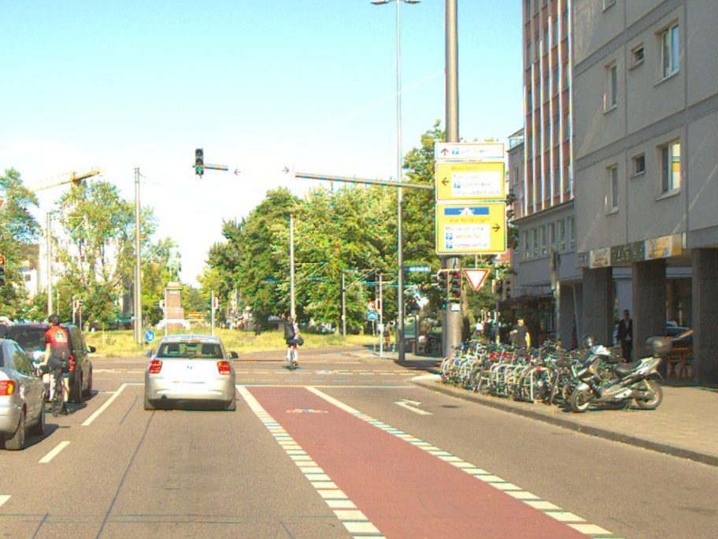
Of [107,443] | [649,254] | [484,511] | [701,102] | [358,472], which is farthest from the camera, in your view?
[649,254]

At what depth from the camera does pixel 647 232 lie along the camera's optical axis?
113 feet

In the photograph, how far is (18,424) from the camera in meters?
15.6

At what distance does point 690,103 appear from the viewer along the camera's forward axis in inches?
1237

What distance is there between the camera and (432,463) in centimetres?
1511

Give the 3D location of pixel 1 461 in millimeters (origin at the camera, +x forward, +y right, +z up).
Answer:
(14615, -4208, -2156)

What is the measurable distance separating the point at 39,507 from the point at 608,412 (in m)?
14.2

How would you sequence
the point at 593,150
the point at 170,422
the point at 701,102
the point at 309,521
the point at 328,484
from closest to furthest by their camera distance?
the point at 309,521 → the point at 328,484 → the point at 170,422 → the point at 701,102 → the point at 593,150

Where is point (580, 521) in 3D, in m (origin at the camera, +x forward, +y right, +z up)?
(10.77, 1.84, -2.01)

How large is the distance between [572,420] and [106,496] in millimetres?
11809

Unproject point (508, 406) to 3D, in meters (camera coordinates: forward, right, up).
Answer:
(26.33, 3.04, -2.67)

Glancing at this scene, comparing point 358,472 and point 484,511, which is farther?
point 358,472

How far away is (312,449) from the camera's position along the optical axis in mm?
16874

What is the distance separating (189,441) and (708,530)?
29.0ft

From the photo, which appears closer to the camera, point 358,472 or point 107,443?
point 358,472

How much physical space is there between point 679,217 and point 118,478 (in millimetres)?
21887

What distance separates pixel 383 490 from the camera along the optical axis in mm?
12444

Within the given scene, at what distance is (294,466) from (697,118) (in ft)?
63.9

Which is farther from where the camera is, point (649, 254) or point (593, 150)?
point (593, 150)

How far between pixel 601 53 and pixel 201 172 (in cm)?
1251

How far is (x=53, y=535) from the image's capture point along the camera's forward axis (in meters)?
9.42

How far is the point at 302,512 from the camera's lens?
10.9 m

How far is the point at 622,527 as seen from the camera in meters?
10.4
